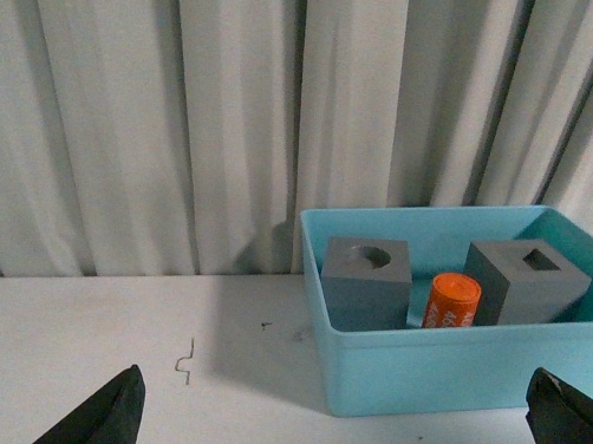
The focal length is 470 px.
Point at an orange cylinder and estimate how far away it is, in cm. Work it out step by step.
Location: (455, 293)
Edge pixels: (429, 297), (476, 309)
Span in the image = √((476 − 429)² + (309 − 297)²) = 49 px
Real span ≈ 4.3 cm
Distance = focal length × real span / span in the image = 470 × 4.3 / 49 = 41.2 cm
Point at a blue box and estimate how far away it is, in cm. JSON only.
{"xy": [386, 372], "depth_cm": 39.1}
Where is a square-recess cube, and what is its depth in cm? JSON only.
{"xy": [532, 283], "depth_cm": 46.8}
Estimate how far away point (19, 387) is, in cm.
45.8
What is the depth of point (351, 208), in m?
0.564
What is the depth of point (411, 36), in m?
0.488
